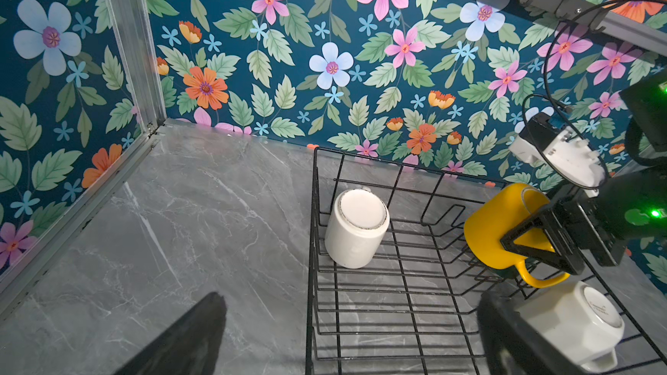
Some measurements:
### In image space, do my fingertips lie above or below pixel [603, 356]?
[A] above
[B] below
[A]

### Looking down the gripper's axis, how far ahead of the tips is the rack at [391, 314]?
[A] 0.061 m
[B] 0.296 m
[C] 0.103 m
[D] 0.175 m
[D]

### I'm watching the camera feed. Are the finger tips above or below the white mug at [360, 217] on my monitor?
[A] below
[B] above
[A]

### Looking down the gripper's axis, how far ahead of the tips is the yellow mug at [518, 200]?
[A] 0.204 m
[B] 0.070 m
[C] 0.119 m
[A]

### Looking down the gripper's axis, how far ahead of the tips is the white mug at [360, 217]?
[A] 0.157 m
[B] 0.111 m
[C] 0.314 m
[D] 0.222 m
[D]

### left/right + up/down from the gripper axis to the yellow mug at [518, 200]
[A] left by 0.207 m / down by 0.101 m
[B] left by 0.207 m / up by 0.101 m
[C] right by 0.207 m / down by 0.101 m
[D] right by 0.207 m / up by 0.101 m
[C]

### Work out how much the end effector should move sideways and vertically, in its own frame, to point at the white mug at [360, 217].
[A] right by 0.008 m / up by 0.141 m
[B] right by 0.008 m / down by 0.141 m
[B]

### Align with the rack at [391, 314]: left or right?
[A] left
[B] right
[B]

